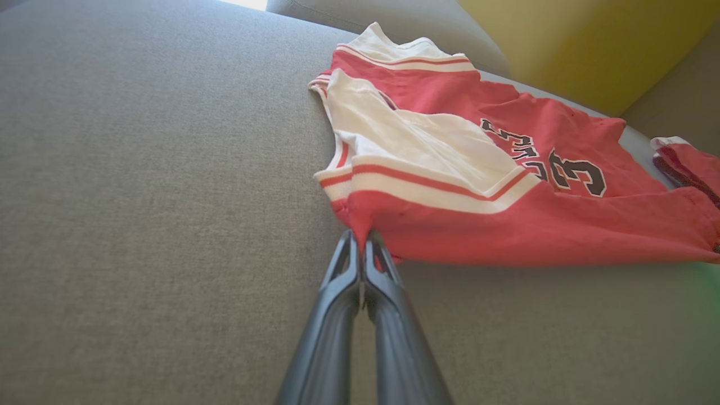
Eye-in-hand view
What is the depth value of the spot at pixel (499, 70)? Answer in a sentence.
The spot at pixel (499, 70) sits about 25 inches away.
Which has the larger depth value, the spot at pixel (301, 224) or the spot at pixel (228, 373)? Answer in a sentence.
The spot at pixel (301, 224) is more distant.
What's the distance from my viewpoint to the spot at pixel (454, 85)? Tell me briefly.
Estimated at 11 inches.
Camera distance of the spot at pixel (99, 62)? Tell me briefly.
Roughly 7 inches from the viewpoint.
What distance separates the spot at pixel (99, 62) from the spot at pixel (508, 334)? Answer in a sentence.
It's about 12 inches.
